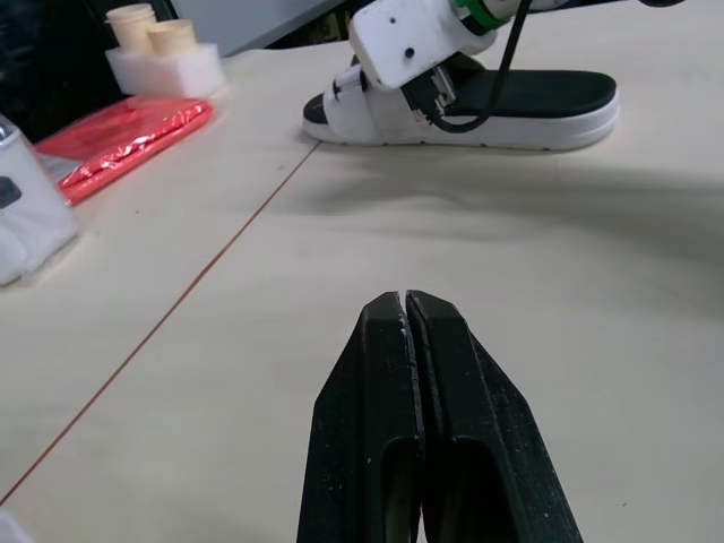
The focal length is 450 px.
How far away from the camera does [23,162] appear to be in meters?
0.27

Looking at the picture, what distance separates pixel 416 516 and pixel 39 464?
0.19 meters

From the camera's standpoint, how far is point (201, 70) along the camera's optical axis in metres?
0.50

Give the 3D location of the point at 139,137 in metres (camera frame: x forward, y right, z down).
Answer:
(0.406, -0.208, -0.126)

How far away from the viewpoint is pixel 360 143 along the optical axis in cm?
32.8

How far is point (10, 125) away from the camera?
270mm

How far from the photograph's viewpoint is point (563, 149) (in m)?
0.28

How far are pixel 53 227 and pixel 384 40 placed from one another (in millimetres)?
247

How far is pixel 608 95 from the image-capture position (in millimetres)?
271

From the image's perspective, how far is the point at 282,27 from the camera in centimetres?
84.5

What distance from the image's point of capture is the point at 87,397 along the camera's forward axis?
20.0cm

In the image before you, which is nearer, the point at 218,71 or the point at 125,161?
the point at 125,161

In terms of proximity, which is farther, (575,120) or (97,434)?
(575,120)

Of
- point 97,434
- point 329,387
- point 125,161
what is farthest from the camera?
point 125,161

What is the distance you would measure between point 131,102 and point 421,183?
0.38 meters

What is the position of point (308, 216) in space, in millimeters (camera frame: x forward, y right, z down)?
(271, -35, -35)

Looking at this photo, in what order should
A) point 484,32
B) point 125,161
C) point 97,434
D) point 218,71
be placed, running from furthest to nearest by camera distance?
point 218,71, point 125,161, point 484,32, point 97,434

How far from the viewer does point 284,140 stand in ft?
1.21

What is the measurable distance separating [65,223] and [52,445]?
171 mm

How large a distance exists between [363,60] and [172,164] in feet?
0.75

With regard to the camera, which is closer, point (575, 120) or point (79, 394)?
point (79, 394)

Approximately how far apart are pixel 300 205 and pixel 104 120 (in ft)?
1.02

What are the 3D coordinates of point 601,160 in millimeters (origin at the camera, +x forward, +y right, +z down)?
(257, 138, -66)
